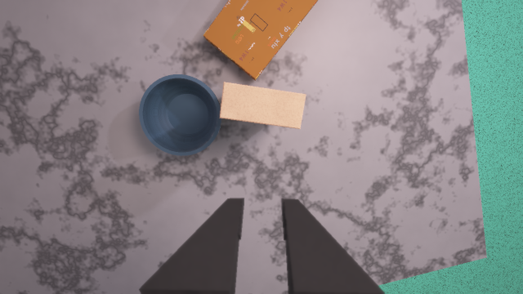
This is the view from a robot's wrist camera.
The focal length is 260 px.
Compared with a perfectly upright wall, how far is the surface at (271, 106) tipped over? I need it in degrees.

90

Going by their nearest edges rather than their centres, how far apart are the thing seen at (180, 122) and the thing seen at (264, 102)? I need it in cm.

1.1

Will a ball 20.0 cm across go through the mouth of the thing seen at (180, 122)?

No

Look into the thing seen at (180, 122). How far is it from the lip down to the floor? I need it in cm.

4.0

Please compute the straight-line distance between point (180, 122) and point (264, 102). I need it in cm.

19.1

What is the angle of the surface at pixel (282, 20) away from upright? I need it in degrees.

90

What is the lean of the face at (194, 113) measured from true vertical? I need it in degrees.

90

